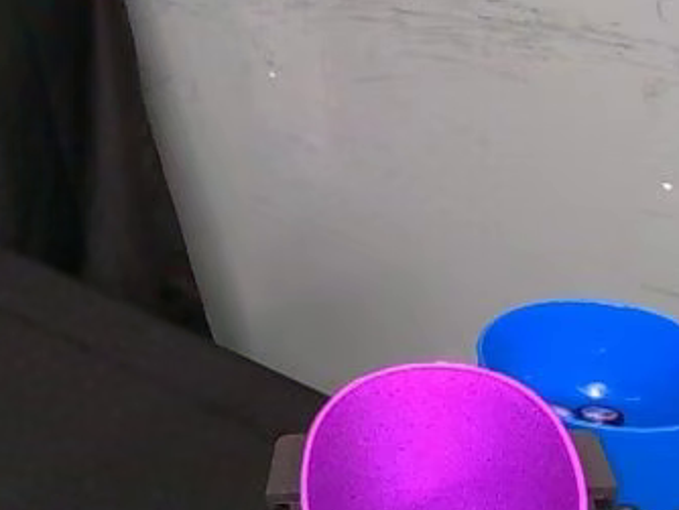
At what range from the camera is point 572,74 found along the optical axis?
1.878 ft

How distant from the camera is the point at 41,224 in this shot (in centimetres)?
87.3

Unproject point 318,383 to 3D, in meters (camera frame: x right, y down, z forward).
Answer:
(-0.025, 0.158, 1.010)

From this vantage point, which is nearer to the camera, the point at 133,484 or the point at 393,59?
the point at 133,484

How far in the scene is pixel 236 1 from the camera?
784 mm

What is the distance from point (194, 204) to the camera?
1005mm

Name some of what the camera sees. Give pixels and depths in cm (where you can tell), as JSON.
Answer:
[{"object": "blue cup", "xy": [625, 395]}, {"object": "purple cup", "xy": [440, 498], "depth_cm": 17.4}]

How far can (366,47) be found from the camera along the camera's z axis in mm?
695

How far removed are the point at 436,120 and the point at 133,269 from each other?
0.427 metres

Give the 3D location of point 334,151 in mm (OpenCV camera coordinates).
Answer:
(-4, -103, 788)

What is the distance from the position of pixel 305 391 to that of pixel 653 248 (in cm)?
29.4

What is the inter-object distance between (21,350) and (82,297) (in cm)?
6.3

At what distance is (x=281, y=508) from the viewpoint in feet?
0.495

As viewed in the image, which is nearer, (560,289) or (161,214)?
(560,289)

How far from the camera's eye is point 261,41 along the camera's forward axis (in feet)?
2.576

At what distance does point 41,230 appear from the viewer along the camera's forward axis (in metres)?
0.876

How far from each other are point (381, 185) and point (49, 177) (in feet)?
1.190

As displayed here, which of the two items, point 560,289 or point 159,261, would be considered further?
point 159,261
